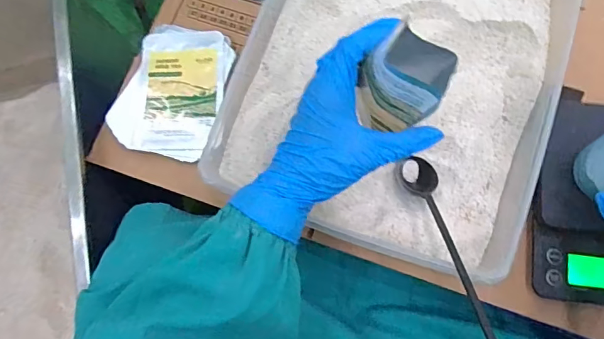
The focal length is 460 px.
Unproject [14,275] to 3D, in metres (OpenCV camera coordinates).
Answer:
(-0.444, 0.163, 0.765)

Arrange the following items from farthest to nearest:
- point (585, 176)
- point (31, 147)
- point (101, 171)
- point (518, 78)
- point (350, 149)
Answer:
point (31, 147) → point (101, 171) → point (518, 78) → point (585, 176) → point (350, 149)

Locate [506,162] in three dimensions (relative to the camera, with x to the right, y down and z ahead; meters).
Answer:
(0.204, -0.008, 0.443)

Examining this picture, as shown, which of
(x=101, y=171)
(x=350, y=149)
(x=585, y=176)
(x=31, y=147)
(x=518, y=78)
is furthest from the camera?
(x=31, y=147)

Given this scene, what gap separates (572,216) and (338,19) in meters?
0.304

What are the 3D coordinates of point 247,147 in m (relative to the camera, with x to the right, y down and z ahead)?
(-0.049, -0.021, 0.431)

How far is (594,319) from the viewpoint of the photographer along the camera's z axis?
1.374 ft

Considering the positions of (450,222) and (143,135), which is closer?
(450,222)

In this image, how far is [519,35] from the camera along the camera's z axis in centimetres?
45.3

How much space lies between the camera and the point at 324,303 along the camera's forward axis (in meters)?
0.478

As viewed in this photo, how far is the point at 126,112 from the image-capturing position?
0.493 metres

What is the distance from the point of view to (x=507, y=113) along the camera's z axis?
44.7 cm

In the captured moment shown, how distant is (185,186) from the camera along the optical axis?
1.678 feet

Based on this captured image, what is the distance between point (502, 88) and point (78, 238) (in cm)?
43.3

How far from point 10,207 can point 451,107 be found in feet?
2.354

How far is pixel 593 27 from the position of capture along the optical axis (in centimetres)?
48.5

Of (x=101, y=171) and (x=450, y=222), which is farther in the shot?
(x=101, y=171)

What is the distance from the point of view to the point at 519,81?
17.48 inches

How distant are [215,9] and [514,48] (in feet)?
1.074

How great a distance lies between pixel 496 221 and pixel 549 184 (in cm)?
6.3

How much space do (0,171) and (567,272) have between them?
0.838 m

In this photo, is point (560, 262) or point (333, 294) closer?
point (560, 262)

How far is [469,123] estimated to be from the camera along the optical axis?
0.446 metres
